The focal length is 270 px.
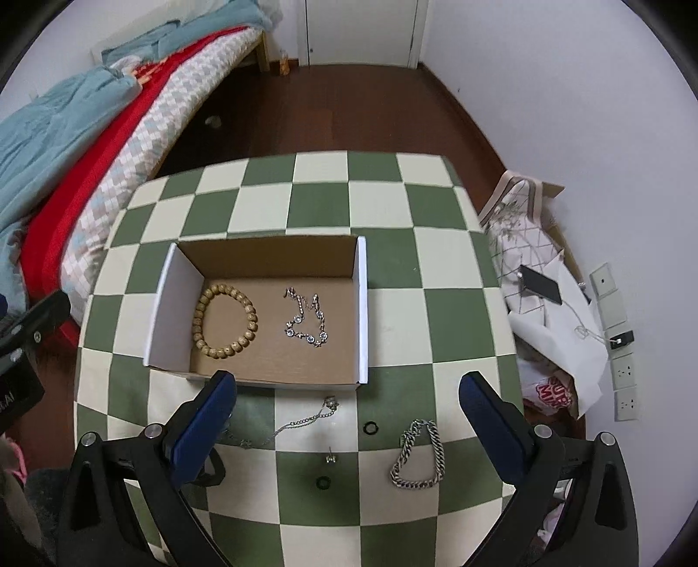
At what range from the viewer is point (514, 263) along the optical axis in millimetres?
579

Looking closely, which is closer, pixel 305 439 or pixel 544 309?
pixel 305 439

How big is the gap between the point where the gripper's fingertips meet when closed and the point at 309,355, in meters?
0.126

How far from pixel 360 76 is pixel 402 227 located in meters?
1.798

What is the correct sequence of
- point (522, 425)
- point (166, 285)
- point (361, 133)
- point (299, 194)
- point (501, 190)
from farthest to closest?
point (361, 133) > point (501, 190) > point (299, 194) > point (166, 285) > point (522, 425)

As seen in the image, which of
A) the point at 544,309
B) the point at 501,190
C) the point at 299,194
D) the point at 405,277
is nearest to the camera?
the point at 405,277

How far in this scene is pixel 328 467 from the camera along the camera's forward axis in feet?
0.683

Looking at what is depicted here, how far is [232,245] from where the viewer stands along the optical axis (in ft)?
0.743

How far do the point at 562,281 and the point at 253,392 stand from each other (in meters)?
0.782

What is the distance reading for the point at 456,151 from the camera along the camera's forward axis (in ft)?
3.502

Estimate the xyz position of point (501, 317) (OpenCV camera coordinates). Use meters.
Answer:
(0.175, 0.023, 0.269)

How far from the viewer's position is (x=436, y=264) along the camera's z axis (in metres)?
0.292

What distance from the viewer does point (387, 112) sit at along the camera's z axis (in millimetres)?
1177

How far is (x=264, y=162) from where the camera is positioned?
0.356 m

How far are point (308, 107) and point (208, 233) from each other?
129.1 centimetres

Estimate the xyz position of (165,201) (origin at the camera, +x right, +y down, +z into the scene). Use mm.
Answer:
(-281, -147, 328)

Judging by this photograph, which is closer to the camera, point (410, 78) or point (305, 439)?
point (305, 439)

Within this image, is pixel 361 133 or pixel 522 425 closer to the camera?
pixel 522 425

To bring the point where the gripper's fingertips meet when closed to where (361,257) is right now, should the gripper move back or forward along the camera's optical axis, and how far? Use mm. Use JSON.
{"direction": "forward", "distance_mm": 82}

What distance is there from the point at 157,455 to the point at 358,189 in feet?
1.128

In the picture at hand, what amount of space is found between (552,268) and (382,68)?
6.320 feet

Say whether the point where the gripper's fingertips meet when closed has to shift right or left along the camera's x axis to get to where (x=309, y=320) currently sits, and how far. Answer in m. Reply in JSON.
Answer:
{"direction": "left", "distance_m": 0.038}

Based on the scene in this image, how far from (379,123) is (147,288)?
1268 millimetres

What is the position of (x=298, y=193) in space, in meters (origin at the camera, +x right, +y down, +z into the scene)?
(-0.064, -0.134, 0.329)

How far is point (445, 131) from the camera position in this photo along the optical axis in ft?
3.732

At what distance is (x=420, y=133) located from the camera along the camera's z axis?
1107 mm

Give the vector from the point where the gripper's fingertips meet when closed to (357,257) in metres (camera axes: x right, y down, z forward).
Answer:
(0.007, -0.070, 0.098)
